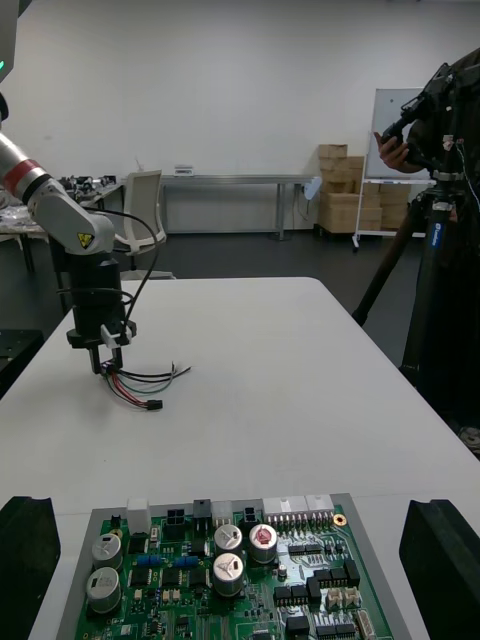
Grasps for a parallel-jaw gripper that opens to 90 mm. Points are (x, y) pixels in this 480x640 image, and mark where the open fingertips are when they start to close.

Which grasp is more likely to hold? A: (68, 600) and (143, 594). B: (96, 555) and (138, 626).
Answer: A

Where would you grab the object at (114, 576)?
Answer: [[60, 589], [151, 604]]

